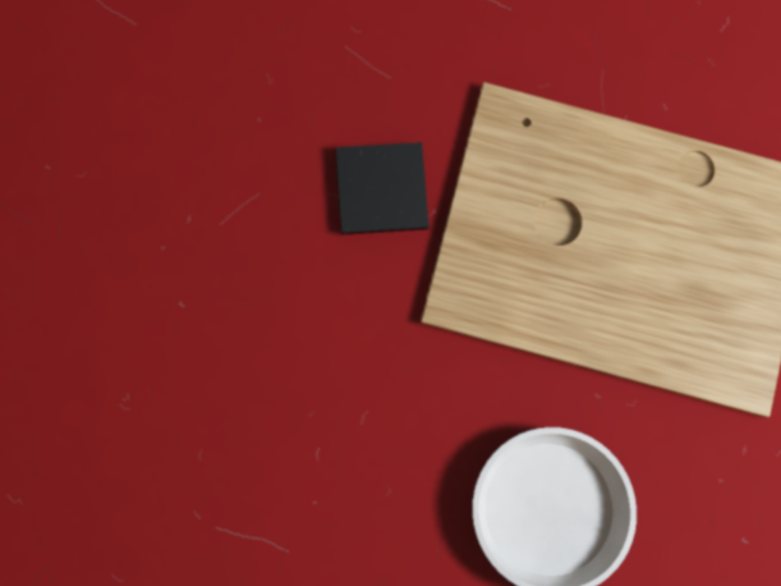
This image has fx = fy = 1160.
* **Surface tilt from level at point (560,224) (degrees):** 0
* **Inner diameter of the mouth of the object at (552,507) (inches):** 3
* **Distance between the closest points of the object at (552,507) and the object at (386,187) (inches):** 5
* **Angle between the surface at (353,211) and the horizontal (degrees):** 0
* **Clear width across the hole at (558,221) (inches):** 1
